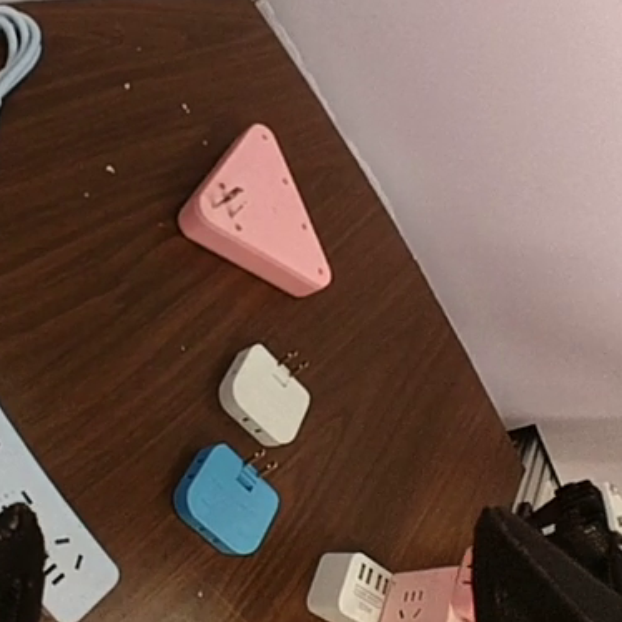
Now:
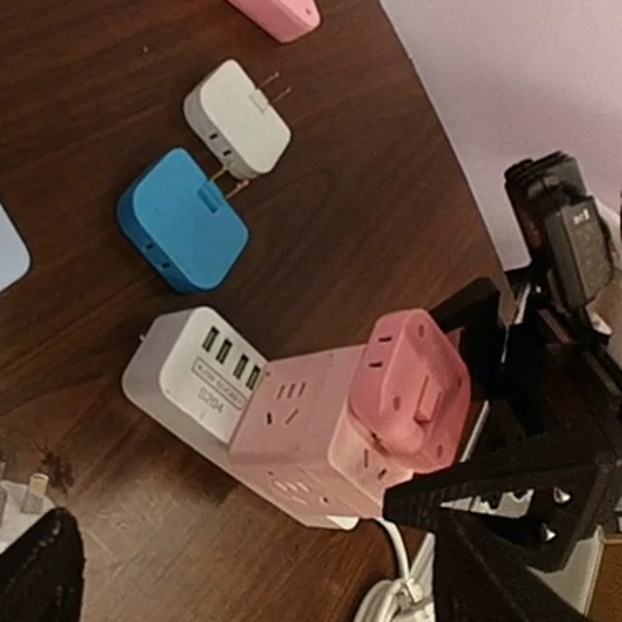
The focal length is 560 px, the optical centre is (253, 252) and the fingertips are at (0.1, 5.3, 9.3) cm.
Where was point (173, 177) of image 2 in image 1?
[217, 471]
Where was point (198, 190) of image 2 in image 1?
[237, 476]
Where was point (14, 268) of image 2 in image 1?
[108, 580]
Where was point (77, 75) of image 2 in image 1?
[130, 391]
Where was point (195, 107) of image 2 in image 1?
[229, 397]
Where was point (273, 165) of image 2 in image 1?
[296, 432]
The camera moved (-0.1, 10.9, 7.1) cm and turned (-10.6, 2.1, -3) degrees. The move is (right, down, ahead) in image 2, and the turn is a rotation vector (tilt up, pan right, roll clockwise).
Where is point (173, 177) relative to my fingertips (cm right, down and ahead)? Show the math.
In image 1: (217, 471)
Lens distortion: too large to triangulate
Depth by eye: about 27.7 cm
Right of the camera = (x - centre x) * depth / focal length = (173 - 253) * 27.7 / 560 = -4.0 cm
Down from the camera = (y - centre y) * depth / focal length = (177 - 252) * 27.7 / 560 = -3.7 cm
Offset = (right, down, depth) - fingertips = (-4.0, -3.7, 27.7) - (0.1, 5.3, 9.3) = (-4.1, -9.0, 18.4) cm
Is that point where the fingertips would close? no
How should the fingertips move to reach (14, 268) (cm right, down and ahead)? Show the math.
In image 1: (108, 580)
Lens distortion: too large to triangulate
Depth by eye: about 19.6 cm
Right of the camera: about -8.9 cm
Down from the camera: about 0.6 cm
Offset = (right, down, depth) - fingertips = (-8.9, 0.6, 19.6) - (0.1, 5.3, 9.3) = (-9.0, -4.7, 10.3) cm
Is that point where the fingertips would close? no
